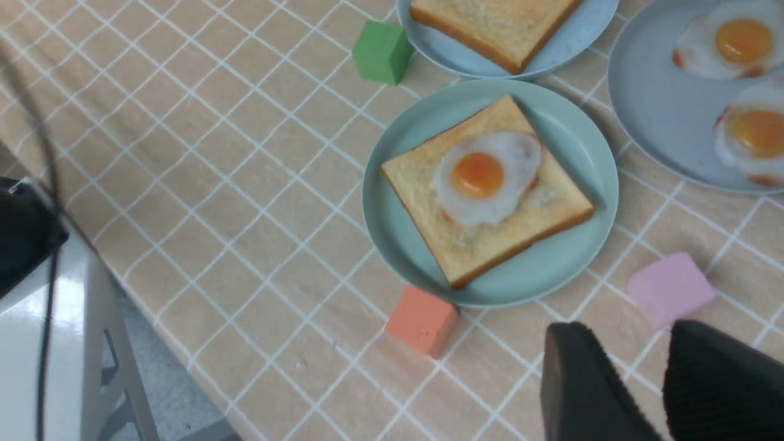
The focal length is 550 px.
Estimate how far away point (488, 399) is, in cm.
37.2
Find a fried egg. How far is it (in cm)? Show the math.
Location: (486, 172)
Edge pixels: (435, 190), (537, 169)
Size in pixels = sqrt((537 - 435)^2 + (190 - 169)^2) = 104 px
Real size: about 7.5 cm
Depth = focal length * real size / size in pixels = 550 * 7.5 / 104 = 39.7 cm
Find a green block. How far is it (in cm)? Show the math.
Location: (382, 51)
Edge pixels: (375, 81), (388, 24)
Size in pixels = sqrt((388 - 375)^2 + (81 - 24)^2) = 58 px
Real size: about 4.7 cm
Depth = focal length * real size / size in pixels = 550 * 4.7 / 58 = 44.6 cm
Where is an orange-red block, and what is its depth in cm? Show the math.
Location: (423, 320)
Edge pixels: (395, 307), (449, 334)
Size in pixels = sqrt((449 - 395)^2 + (334 - 307)^2) = 60 px
Real size: about 4.1 cm
Depth = focal length * real size / size in pixels = 550 * 4.1 / 60 = 37.6 cm
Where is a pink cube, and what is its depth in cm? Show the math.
Location: (668, 288)
Edge pixels: (639, 307), (700, 270)
Size in pixels = sqrt((700 - 639)^2 + (307 - 270)^2) = 71 px
Real size: about 4.3 cm
Depth = focal length * real size / size in pixels = 550 * 4.3 / 71 = 33.3 cm
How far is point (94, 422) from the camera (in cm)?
48.1
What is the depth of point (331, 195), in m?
0.450
